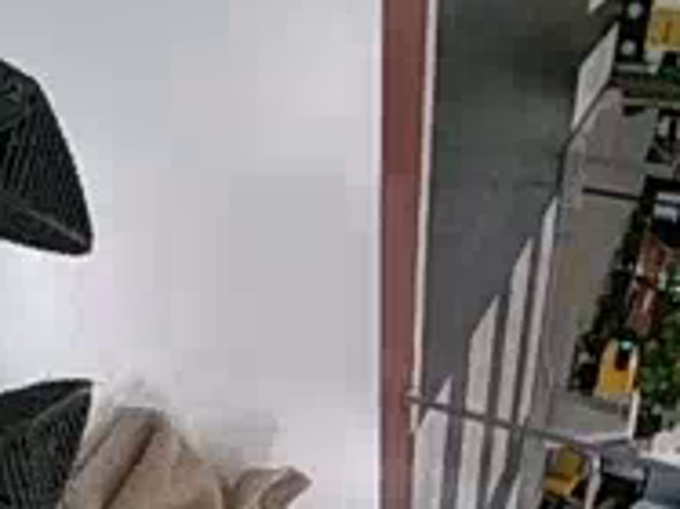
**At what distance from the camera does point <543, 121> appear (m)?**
Point <543, 121> is at a depth of 5.41 m.

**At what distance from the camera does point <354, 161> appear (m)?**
Point <354, 161> is at a depth of 0.56 m.

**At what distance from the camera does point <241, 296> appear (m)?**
Point <241, 296> is at a depth of 0.46 m.

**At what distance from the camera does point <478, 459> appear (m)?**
Point <478, 459> is at a depth of 5.59 m.

